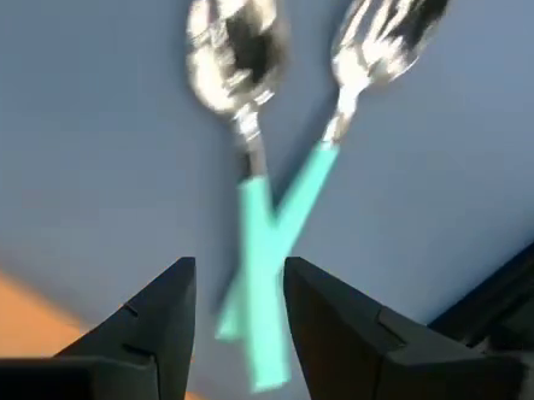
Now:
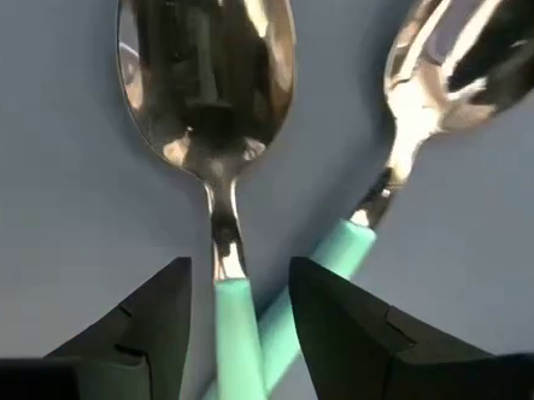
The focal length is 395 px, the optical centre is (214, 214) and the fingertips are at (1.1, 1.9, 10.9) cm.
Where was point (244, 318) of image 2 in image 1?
[259, 204]
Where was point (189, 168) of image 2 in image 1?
[223, 109]
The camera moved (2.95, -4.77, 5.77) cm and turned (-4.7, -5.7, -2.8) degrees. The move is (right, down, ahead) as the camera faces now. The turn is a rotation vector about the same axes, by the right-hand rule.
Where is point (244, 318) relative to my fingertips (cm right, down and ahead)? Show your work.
In image 1: (259, 204)
Lens distortion: small
With the camera's turn undone = (259, 204) rotated by (4.7, 5.7, 2.8) degrees = (301, 174)
Shift in y = 174 - 318 = -144 px
Pixels from centre = 174 - 214 = -40 px
Depth = (focal length * move down - pixels from centre * move ahead) / shift = (395 * (-4.77) - (-40) * 5.77) / (-144) = (-1884.15 - (-230.8)) / (-144) = -1653.35 / (-144) = 11.5 cm
Right of the camera = (x - centre x) * depth / focal length = (244 - 214) * 11.5 / 395 = 0.9 cm
Down from the camera = (y - centre y) * depth / focal length = (318 - 214) * 11.5 / 395 = 3.0 cm
From the fingertips = (right, down, depth) - fingertips = (0.9, 3.0, 11.5) - (1.1, 1.9, 10.9) = (-0.2, 1.1, 0.6) cm
Would the fingertips close on that exact spot? maybe
